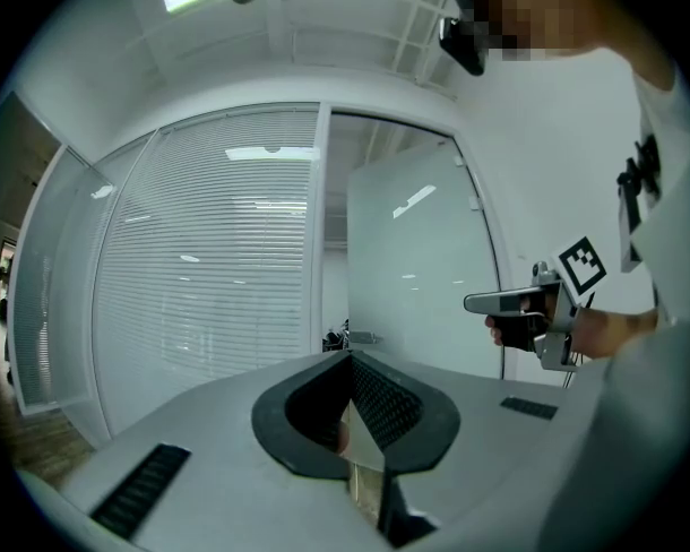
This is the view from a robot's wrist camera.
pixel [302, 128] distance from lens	65.8 cm
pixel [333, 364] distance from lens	9.3 cm
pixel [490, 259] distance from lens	71.8 cm
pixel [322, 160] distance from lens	63.7 cm
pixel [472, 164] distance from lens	78.6 cm
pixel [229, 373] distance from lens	47.1 cm
